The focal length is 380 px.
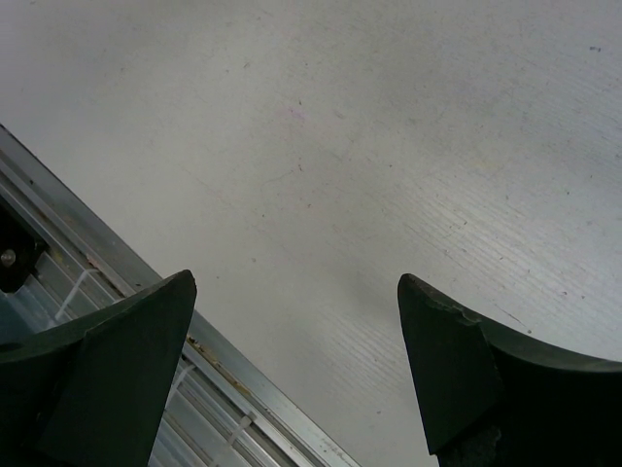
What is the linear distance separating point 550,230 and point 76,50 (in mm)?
490

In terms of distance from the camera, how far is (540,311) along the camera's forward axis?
25.8 cm

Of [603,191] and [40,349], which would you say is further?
[603,191]

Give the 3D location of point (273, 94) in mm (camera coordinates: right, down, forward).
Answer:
(-33, -127, 333)

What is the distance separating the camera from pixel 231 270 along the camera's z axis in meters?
0.330

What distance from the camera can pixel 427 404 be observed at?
0.379 feet

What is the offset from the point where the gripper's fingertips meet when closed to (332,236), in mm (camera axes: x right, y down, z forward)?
(24, -19, 157)

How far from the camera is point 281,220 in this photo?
321 mm

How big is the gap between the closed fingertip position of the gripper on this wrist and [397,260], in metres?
0.157

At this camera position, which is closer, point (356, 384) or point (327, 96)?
point (356, 384)

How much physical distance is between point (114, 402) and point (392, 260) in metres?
0.231

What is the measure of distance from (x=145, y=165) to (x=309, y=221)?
0.178 meters

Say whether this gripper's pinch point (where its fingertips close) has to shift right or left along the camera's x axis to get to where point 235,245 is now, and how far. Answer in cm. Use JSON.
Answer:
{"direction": "left", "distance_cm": 5.9}

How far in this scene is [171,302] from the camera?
12.4cm

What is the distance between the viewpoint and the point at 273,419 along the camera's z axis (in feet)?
1.023

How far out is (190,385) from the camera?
0.337 meters

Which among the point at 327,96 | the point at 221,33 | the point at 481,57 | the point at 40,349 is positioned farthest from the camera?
the point at 221,33

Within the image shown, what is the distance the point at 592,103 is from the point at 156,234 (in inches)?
14.32

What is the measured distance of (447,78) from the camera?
29.0 centimetres

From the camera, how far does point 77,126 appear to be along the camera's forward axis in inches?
15.73

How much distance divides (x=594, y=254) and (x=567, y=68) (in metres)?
0.132

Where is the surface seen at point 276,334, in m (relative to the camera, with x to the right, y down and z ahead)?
(-0.029, 0.078, 0.313)

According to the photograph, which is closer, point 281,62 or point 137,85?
point 281,62

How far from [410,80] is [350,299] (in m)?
0.179

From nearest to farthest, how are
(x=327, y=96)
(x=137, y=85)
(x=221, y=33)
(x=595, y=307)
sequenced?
(x=595, y=307) < (x=327, y=96) < (x=221, y=33) < (x=137, y=85)

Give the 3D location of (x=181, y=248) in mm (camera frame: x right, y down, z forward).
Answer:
(-119, 8, 347)

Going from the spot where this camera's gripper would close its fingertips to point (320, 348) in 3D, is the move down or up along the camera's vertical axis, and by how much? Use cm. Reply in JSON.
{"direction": "down", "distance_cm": 7.0}
